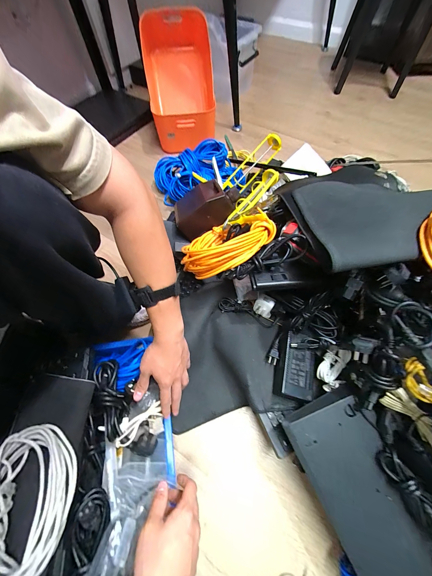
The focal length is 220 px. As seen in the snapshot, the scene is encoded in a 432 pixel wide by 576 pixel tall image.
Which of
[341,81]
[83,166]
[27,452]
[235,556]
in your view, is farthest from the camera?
[341,81]

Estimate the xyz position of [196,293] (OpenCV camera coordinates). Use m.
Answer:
(-0.053, 0.015, 0.600)

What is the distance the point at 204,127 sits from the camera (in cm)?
87.3

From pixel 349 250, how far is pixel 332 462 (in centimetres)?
37.0

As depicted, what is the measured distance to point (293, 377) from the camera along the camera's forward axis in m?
0.460

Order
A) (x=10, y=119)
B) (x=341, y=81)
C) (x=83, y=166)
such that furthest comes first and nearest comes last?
(x=341, y=81) > (x=83, y=166) > (x=10, y=119)

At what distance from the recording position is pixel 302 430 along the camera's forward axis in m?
0.402

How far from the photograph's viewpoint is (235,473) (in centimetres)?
49.0

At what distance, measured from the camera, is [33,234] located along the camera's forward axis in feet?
0.653

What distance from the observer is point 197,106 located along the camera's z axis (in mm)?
1026

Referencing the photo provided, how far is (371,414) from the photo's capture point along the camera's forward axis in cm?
39.8

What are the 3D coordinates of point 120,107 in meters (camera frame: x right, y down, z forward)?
(-0.492, -0.930, 1.140)

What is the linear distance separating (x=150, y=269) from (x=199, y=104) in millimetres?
1059

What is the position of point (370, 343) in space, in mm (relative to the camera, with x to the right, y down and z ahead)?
(264, 94, 376)

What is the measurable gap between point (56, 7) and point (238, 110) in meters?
0.809

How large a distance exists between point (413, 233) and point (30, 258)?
20.32 inches

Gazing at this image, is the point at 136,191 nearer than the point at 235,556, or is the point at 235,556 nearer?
the point at 136,191

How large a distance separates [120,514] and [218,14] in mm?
1435

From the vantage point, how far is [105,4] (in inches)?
36.13

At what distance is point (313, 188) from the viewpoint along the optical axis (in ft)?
1.665

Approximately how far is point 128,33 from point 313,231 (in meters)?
1.152

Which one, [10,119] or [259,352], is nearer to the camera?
[10,119]

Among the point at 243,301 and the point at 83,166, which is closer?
the point at 83,166
